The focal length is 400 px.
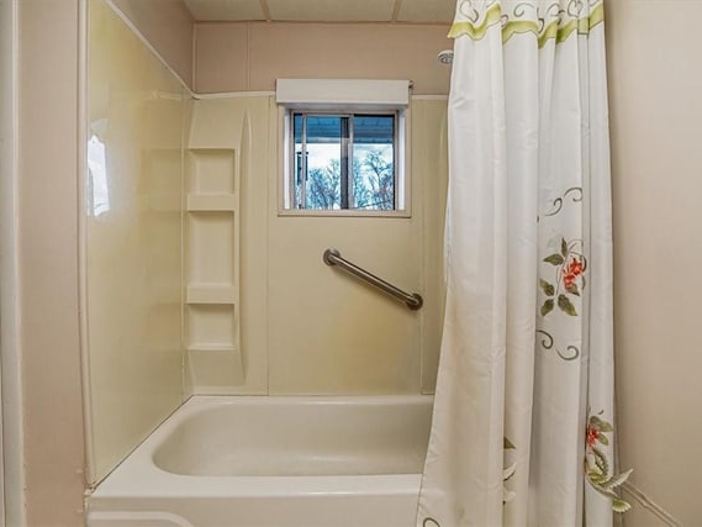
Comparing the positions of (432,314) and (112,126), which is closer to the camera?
(112,126)

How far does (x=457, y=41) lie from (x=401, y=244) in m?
0.84

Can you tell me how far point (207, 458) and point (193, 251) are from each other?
2.65 feet

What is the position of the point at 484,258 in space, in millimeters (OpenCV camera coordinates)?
(304, -11, 914)

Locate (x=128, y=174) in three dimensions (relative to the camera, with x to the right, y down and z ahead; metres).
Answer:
(-0.64, -0.25, 1.14)

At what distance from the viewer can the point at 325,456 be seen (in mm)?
1612

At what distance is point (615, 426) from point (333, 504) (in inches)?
26.5

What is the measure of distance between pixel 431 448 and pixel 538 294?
0.46m

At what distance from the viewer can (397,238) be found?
166 cm

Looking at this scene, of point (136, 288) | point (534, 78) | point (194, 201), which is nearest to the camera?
point (534, 78)

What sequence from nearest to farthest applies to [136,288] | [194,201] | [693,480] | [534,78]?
[693,480] < [534,78] < [136,288] < [194,201]

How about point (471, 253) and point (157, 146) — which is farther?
point (157, 146)

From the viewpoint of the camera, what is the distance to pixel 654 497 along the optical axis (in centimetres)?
82

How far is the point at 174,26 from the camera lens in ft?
4.76

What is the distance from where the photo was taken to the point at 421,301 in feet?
5.40

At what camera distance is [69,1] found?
0.93 meters

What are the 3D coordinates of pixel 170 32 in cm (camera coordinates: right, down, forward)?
(-64, -82, 142)

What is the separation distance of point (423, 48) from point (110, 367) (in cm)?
162

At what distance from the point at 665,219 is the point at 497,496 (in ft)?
2.21

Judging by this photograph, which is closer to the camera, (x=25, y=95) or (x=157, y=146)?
(x=25, y=95)

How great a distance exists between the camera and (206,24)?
5.41 ft

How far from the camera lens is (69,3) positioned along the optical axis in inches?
36.6

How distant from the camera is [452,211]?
3.20ft
